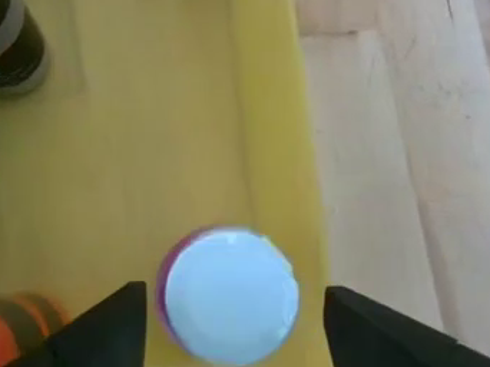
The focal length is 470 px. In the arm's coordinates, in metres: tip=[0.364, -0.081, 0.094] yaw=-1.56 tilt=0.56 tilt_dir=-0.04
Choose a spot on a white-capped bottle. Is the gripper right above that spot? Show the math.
White-capped bottle: at (225, 290)
Going straight down, the gripper lands at: (237, 304)
Gap right in the image ≈ -0.003 m
Gap up in the image ≈ 0.003 m
Image right, in the arm's axes = (cos(yaw), sin(yaw)) = (cos(-1.56), sin(-1.56)) = (0.011, -1.000)
Image up, in the arm's axes = (-sin(yaw), cos(yaw)) = (1.000, 0.011)
Move = gap right × image right + gap up × image up = -0.003 × (0.011, -1.000) + 0.003 × (1.000, 0.011) = (0.003, 0.003) m
New position = tip + move = (0.364, -0.081) + (0.003, 0.003) = (0.367, -0.078) m
Distance to move = √(0.003² + 0.003²) = 0.004 m
Lined up (within 0.02 m)? 0.004 < 0.02, so yes
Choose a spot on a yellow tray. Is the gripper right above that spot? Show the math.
Yellow tray: at (161, 131)
Going straight down, the gripper lands at: (237, 304)
Gap right in the image ≈ -0.022 m
Gap up in the image ≈ 0.076 m
Image right, in the arm's axes = (cos(yaw), sin(yaw)) = (cos(-1.56), sin(-1.56)) = (0.011, -1.000)
Image up, in the arm's axes = (-sin(yaw), cos(yaw)) = (1.000, 0.011)
Move = gap right × image right + gap up × image up = -0.022 × (0.011, -1.000) + 0.076 × (1.000, 0.011) = (0.076, 0.023) m
New position = tip + move = (0.364, -0.081) + (0.076, 0.023) = (0.440, -0.058) m
Distance to move = √(0.076² + 0.023²) = 0.079 m
Lined up (within 0.02 m)? 0.079 ≥ 0.02, so no
